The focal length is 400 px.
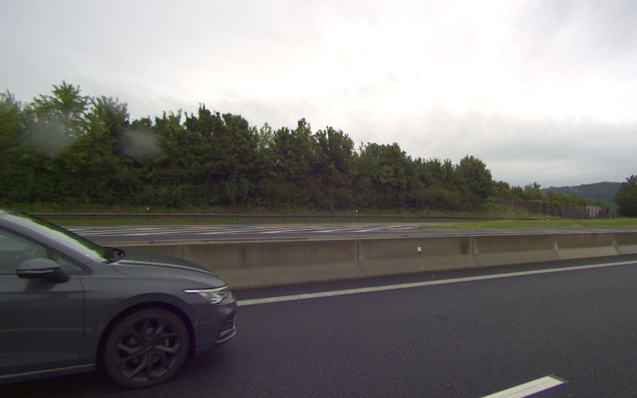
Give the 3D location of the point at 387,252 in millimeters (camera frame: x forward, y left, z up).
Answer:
(8761, -1533, -1128)

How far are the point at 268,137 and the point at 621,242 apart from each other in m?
40.5

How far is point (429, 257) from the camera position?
9.28 metres

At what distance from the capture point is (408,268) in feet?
29.0

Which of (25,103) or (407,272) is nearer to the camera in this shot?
(407,272)

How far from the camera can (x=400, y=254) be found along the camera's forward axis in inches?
354

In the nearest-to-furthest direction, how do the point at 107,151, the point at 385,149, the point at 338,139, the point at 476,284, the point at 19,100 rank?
the point at 476,284, the point at 107,151, the point at 19,100, the point at 338,139, the point at 385,149

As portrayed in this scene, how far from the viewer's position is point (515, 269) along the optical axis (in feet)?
30.6

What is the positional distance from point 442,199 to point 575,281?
204 ft

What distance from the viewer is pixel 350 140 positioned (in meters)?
58.2

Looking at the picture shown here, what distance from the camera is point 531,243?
36.9ft

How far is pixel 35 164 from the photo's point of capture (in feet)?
111

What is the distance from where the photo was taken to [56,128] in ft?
124

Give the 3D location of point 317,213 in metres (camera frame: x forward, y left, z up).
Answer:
(45.20, 0.01, -1.60)

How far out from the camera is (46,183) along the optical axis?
113 ft

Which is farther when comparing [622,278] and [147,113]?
[147,113]

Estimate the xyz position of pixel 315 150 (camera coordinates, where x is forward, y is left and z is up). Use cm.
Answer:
(5279, 34, 618)

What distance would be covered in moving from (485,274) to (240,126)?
42.5m

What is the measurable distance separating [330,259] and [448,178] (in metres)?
68.6

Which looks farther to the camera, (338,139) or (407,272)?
(338,139)

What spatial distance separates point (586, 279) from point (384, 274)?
13.9 feet

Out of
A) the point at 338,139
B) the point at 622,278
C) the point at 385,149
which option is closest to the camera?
the point at 622,278

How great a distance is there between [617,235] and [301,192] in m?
37.8
